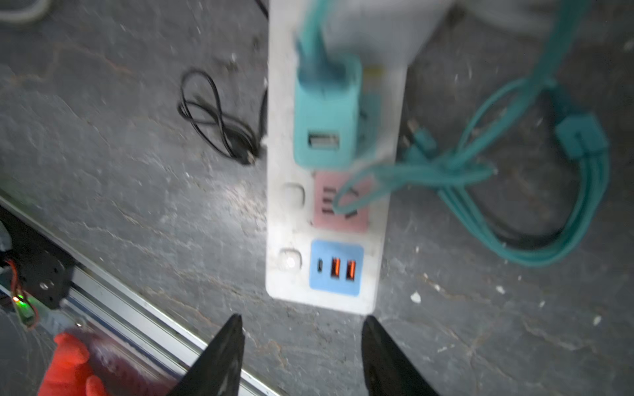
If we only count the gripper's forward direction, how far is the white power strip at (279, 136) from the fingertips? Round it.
about 8 cm
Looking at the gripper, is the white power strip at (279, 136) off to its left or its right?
left
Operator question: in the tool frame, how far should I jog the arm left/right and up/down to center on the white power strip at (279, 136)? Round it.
1 cm to the left / 6 cm up
